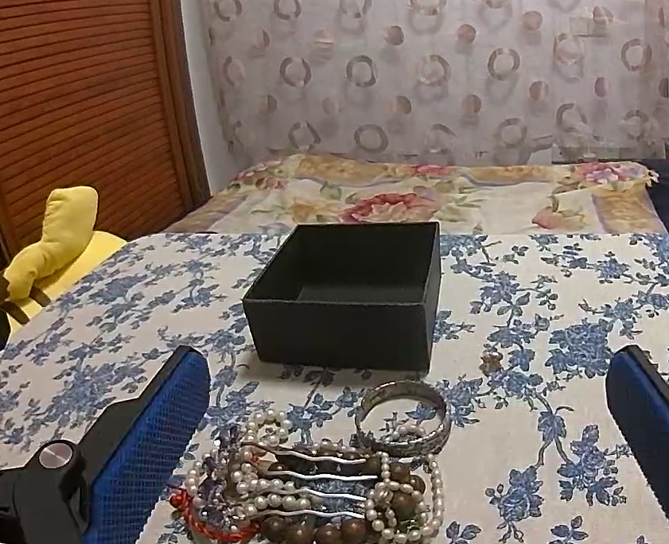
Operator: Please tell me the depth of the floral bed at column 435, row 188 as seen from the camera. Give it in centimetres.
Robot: The floral bed at column 435, row 188 sits about 140.2 cm away.
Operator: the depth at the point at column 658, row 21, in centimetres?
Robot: Roughly 157.2 cm.
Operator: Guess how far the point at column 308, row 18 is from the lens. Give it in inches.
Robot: 80.8 in from the camera.
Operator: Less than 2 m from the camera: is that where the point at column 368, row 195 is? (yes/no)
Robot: Yes
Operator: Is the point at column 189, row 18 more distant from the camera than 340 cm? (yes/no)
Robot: No
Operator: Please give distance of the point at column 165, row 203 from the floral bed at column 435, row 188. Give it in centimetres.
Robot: About 81.4 cm.
